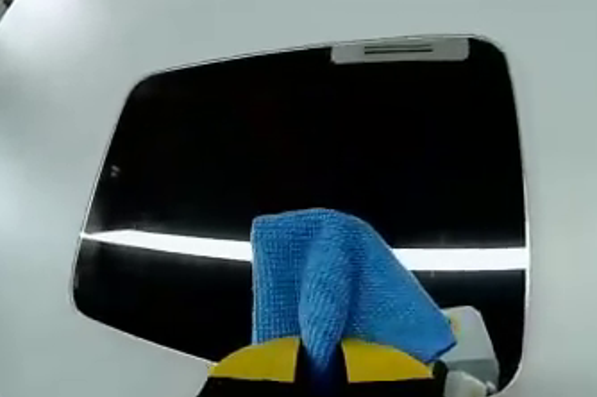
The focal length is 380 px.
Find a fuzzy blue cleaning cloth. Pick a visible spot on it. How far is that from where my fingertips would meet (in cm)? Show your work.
Where the fingertips would meet: pixel (329, 326), depth ≈ 12.8 cm
Fuzzy blue cleaning cloth: pixel (333, 283), depth ≈ 10.6 cm
Ahead = object depth − fingertip depth = 10.6 − 12.8 = -2.2 cm
Right of the fingertips ≈ -0.1 cm
Down from the fingertips ≈ -2.3 cm
Distance = √(ahead² + right² + down²) = √((-2.2)² + (-0.1)² + (-2.3)²) = 3.2 cm
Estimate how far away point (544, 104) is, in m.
0.140
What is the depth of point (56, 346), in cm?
17.7
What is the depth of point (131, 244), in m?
0.179
